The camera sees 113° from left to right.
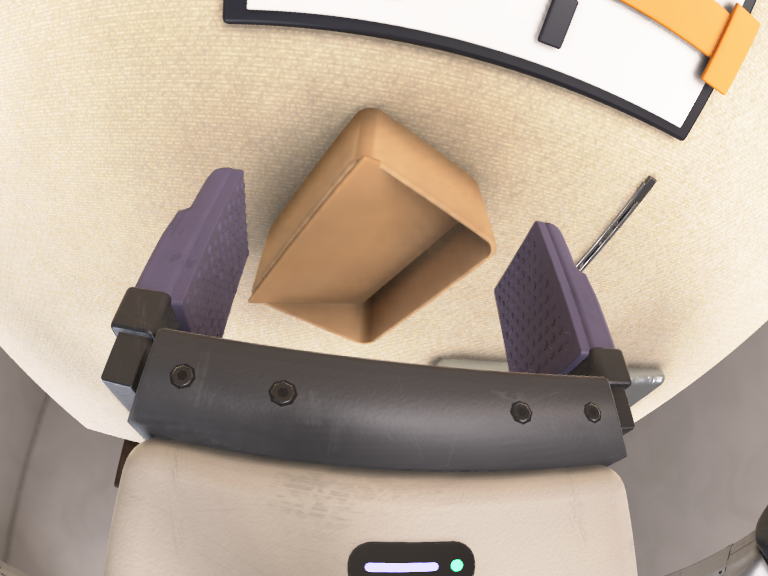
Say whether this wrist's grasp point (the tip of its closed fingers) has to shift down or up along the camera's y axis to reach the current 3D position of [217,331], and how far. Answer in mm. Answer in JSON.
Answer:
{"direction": "down", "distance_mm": 30}

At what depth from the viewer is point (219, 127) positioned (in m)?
0.200

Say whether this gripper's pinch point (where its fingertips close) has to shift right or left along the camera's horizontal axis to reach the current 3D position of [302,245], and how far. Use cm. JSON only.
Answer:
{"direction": "left", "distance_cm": 4.1}

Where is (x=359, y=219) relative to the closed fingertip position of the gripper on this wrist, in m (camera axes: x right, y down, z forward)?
(-0.012, -0.016, 0.057)

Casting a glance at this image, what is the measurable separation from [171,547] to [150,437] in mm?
21

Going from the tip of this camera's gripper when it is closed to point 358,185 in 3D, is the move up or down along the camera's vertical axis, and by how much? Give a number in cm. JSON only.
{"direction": "up", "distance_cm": 2.6}

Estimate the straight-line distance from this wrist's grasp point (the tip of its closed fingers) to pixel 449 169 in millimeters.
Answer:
95

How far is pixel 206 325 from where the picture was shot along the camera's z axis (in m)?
0.093

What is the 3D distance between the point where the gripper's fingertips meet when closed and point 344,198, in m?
0.048

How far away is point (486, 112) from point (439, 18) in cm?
6.3

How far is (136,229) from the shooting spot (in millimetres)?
257

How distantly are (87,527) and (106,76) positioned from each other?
2.595m

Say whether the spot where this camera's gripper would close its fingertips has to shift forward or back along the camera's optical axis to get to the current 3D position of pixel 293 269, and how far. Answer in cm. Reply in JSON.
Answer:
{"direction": "forward", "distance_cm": 7.6}

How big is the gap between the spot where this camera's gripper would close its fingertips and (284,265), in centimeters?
8.7

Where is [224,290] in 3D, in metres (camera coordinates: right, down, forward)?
(-0.047, 0.001, 0.109)

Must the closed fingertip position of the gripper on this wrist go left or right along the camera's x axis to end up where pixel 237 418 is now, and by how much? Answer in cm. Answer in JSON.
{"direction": "left", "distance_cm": 2.4}

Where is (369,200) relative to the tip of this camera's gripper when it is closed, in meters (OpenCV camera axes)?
(-0.007, -0.023, 0.046)

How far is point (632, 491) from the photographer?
6.463 feet

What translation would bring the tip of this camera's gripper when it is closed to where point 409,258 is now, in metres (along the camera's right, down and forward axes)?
(0.016, -0.001, 0.114)

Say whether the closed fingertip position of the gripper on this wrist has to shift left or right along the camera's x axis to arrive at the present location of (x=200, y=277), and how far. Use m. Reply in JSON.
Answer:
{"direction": "left", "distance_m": 0.043}
